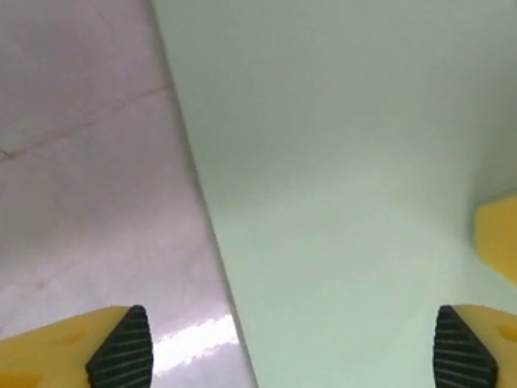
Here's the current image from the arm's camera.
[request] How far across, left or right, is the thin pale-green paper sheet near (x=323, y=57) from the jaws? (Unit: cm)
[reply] 0.9 centimetres right
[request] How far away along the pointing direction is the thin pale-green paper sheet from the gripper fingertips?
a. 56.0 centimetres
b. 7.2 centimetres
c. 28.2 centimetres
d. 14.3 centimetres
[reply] b. 7.2 centimetres
